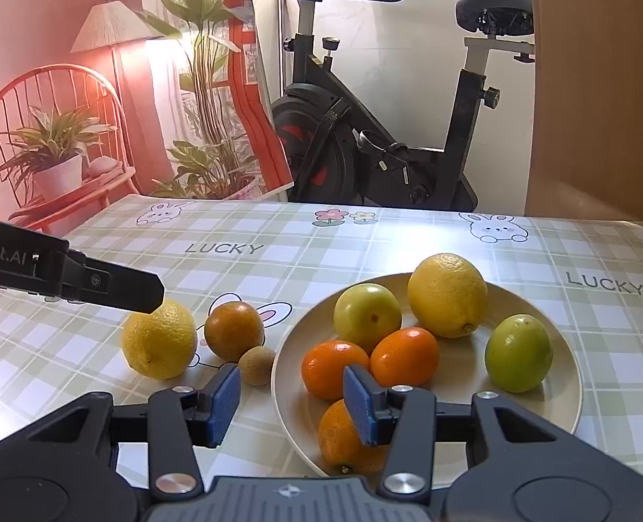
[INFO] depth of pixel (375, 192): 123.4 cm
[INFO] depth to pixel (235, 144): 117.0 cm
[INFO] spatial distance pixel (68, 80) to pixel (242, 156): 59.6 cm
